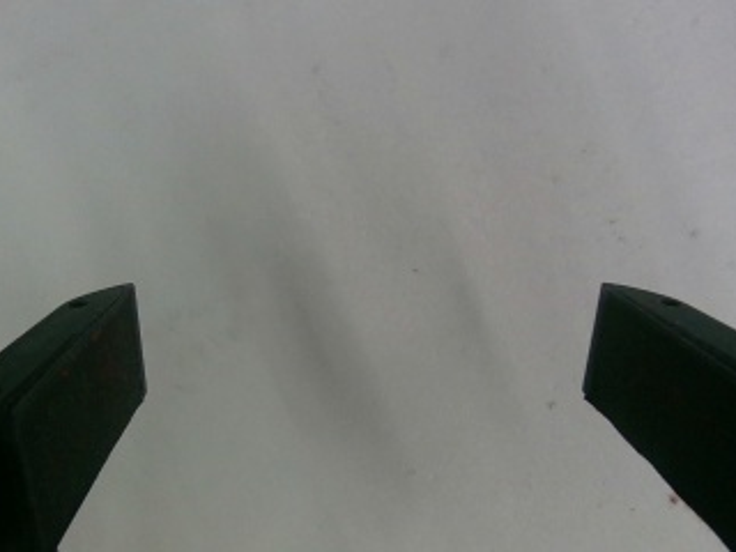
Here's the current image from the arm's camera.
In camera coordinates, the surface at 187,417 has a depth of 15.4 cm.
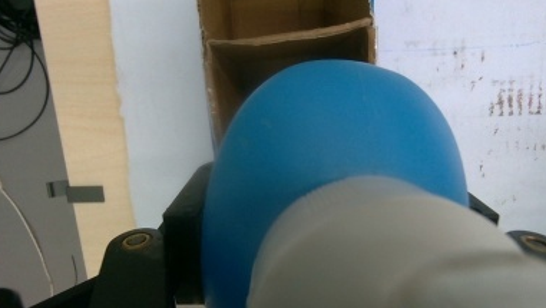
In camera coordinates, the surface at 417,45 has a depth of 33.6 cm.
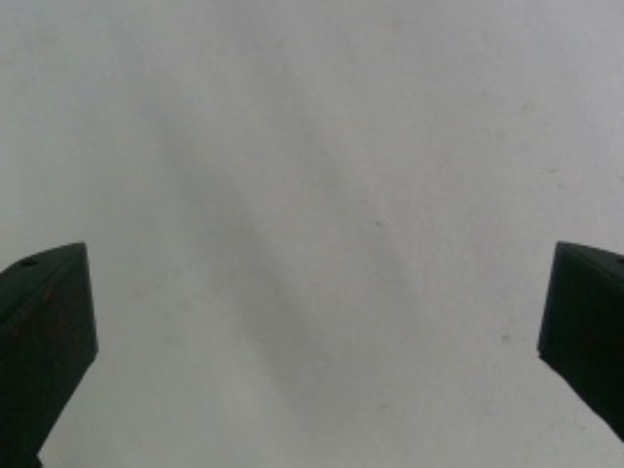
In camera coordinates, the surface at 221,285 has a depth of 16.8 cm.
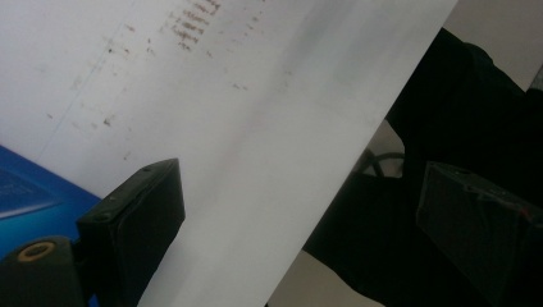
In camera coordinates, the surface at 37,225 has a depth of 21.1 cm.
